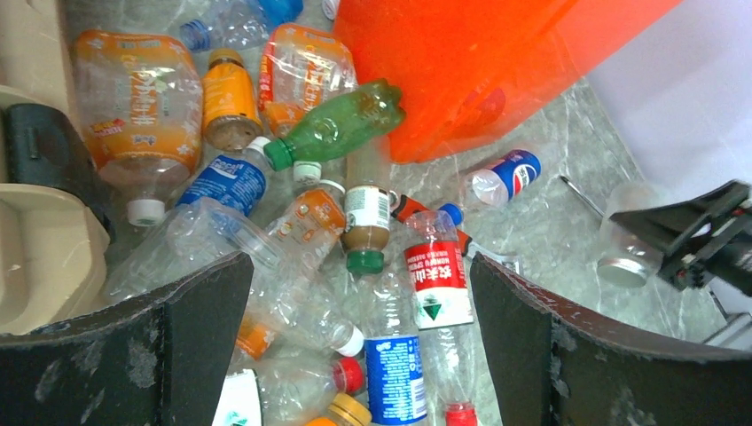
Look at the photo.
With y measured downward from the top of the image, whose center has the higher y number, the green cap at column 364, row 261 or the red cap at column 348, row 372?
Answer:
the red cap
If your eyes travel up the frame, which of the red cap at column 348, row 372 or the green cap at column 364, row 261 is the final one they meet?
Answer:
the green cap
